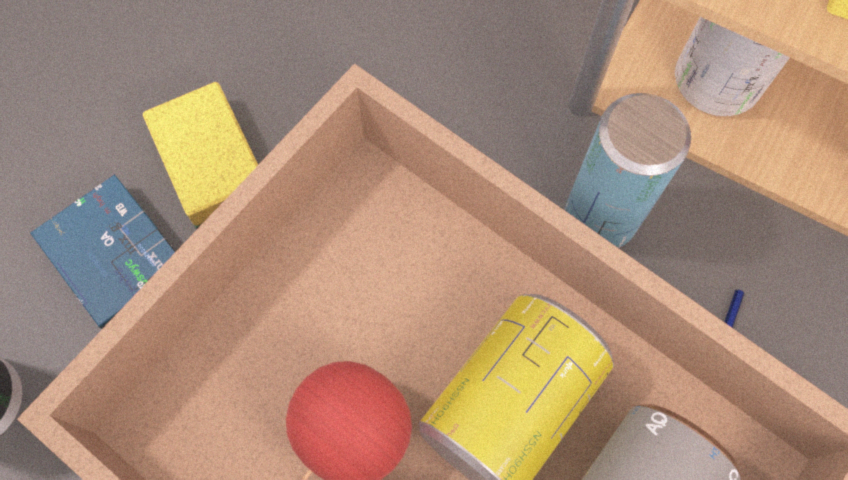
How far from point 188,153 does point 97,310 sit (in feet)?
0.41

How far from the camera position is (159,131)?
1.978ft

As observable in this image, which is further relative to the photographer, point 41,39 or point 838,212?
point 41,39

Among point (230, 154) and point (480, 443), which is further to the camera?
point (230, 154)

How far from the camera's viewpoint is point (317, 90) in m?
0.65

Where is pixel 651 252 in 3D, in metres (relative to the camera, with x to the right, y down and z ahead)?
(0.161, 0.009, 0.604)

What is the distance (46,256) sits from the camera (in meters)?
0.60

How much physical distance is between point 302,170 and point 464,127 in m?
0.13

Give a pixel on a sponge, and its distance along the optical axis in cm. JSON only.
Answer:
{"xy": [201, 149], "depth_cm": 59.8}

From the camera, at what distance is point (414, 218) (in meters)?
0.61

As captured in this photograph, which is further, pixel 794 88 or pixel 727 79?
pixel 794 88

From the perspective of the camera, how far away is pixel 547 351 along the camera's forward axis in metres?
0.50

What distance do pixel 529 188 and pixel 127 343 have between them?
265 millimetres

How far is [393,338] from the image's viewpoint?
578 millimetres

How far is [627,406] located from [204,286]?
0.948 ft

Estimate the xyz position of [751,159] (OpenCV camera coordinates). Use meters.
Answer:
(0.238, -0.059, 0.620)

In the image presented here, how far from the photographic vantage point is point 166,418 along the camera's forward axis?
0.56 meters

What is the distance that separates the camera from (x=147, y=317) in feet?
1.69

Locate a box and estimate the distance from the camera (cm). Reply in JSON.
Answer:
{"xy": [104, 248], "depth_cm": 57.7}
